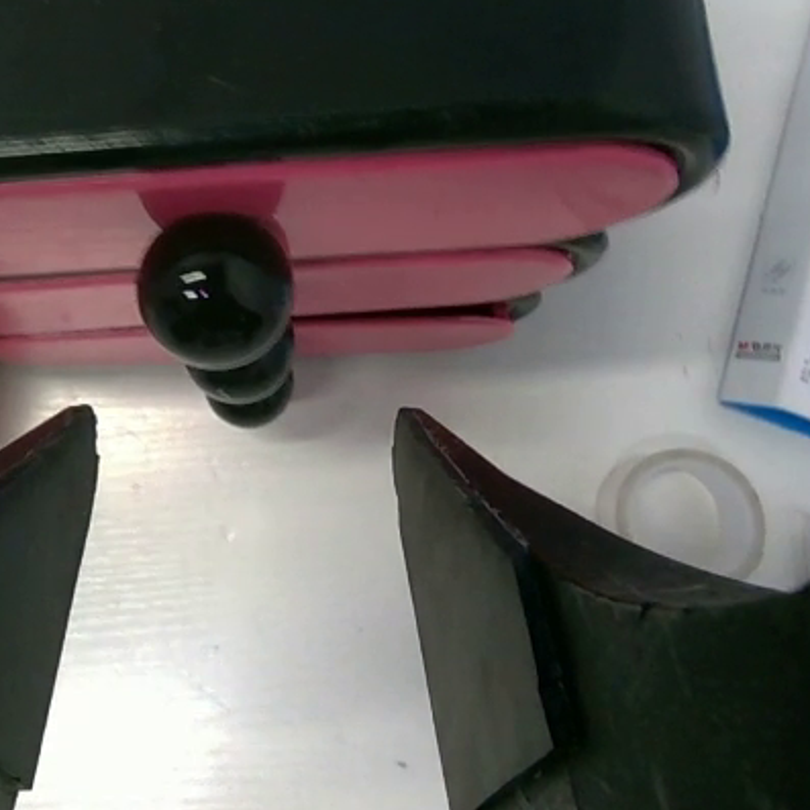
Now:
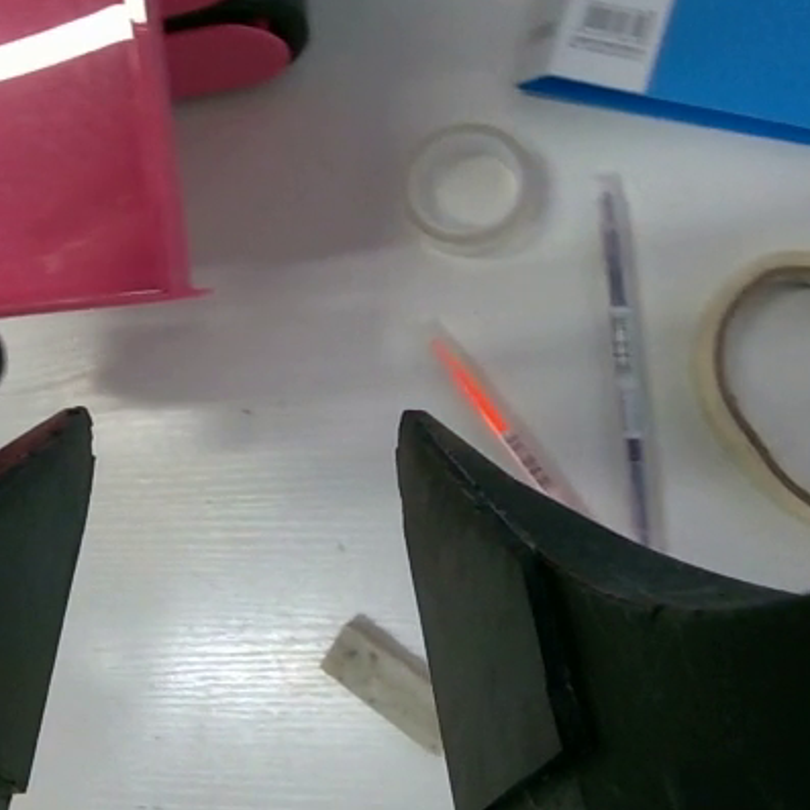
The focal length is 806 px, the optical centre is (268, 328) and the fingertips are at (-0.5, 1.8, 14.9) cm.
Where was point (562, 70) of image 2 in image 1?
[792, 405]
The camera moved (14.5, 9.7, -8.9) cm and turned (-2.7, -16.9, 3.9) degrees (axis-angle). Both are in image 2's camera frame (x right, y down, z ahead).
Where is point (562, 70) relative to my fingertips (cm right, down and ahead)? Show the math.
Match in image 1: (792, 405)
Lens distortion: small
Without the rotation = (792, 405) rotated by (2.7, 16.9, -3.9) degrees = (1228, 328)
Disparity in x = 1228 − 562 = 666 px
Pixels from centre = 1228 − 268 = 960 px
Depth = (focal length × move right − pixels from centre × move ahead) / disparity = (806 × 14.5 − 960 × (-8.9)) / 666 = (11687 − (-8544)) / 666 = 20231 / 666 = 30.4 cm
Right of the camera = (x − centre x) × depth / focal length = (562 − 268) × 30.4 / 806 = 11.1 cm
Down from the camera = (y − centre y) × depth / focal length = (70 − 328) × 30.4 / 806 = -9.7 cm
Offset = (right, down, depth) − fingertips = (11.1, -9.7, 30.4) − (-0.5, 1.8, 14.9) = (11.6, -11.5, 15.5) cm
Between the fingers? no
